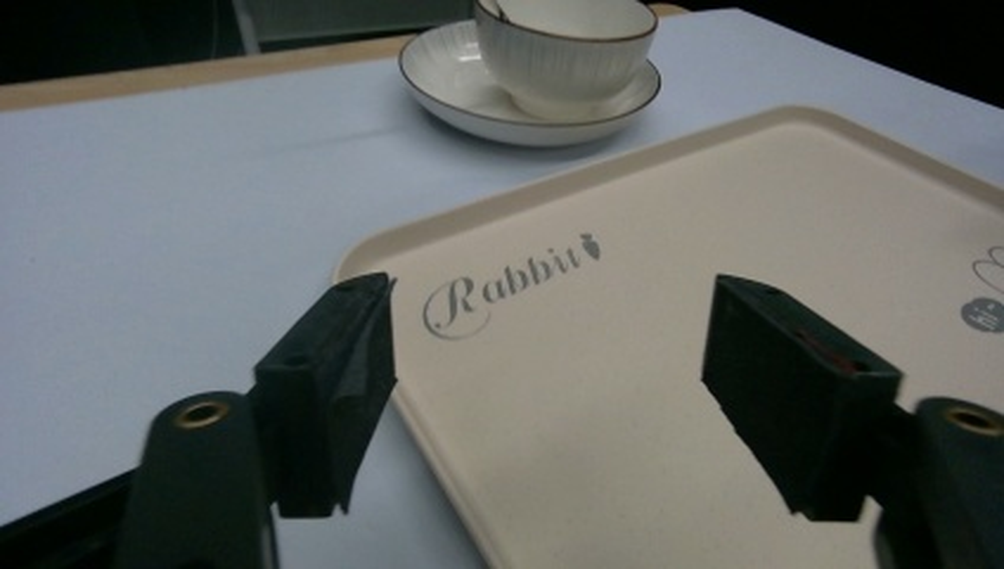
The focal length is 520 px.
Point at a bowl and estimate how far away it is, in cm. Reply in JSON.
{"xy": [562, 46], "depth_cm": 28.7}
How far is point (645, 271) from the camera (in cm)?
25.4
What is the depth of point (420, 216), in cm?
25.3
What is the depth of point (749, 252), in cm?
27.2
